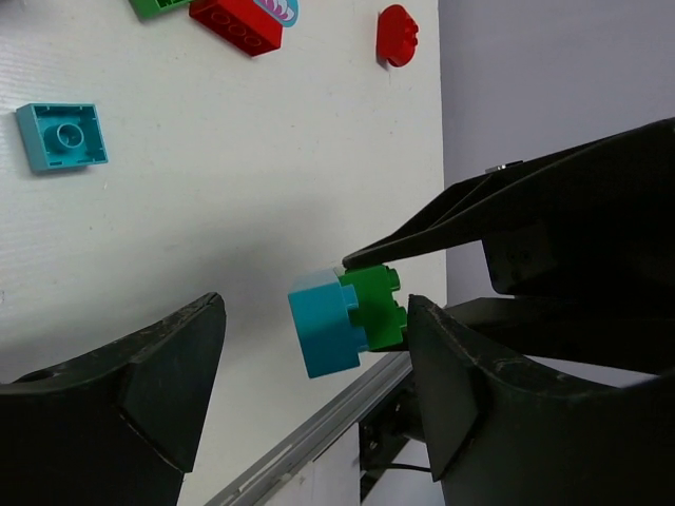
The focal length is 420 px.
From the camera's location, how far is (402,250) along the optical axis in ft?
0.55

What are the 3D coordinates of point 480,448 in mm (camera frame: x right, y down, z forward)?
(27, 35, 75)

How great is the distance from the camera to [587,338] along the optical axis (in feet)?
0.48

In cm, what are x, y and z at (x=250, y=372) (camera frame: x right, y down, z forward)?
(-6.9, 10.1, 36.2)

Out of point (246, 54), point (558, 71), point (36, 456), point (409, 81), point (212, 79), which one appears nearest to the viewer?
point (36, 456)

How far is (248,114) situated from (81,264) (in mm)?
177

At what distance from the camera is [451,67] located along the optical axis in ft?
2.37

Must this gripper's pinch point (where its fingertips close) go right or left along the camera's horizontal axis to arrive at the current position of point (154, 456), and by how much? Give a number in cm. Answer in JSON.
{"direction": "left", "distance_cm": 3.4}

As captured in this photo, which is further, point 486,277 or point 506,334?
point 486,277

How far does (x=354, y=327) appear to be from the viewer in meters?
0.16

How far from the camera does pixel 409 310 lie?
0.465 feet

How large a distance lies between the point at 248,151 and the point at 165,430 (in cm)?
28.2

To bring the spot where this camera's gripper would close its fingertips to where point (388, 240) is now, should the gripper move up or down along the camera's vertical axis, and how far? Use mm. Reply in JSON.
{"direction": "up", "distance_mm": 24}

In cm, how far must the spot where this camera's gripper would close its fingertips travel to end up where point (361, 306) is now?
2.3

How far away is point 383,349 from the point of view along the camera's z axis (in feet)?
0.58

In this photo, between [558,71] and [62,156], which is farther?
[558,71]

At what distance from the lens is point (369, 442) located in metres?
0.53

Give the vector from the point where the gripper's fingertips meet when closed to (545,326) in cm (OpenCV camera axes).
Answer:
(8.6, 0.9, 0.3)

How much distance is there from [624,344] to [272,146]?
0.30 metres

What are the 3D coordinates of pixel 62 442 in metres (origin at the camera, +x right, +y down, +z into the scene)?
(-0.040, 0.027, 0.061)

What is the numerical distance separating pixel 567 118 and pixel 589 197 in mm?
617

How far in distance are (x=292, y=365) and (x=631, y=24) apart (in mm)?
659

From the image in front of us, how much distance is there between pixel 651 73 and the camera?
0.58 meters

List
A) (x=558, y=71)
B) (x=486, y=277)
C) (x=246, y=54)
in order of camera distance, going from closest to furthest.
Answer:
1. (x=246, y=54)
2. (x=558, y=71)
3. (x=486, y=277)

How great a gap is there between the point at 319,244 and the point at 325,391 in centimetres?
16.5

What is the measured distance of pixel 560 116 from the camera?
0.65 metres

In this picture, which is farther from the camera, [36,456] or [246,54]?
[246,54]
